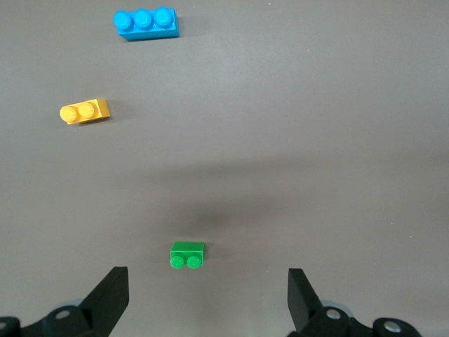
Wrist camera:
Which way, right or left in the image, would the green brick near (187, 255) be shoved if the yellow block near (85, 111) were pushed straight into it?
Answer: right
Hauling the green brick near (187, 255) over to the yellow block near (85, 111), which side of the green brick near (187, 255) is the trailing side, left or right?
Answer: right
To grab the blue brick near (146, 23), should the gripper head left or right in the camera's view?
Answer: left
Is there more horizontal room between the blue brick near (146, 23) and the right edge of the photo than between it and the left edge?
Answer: yes
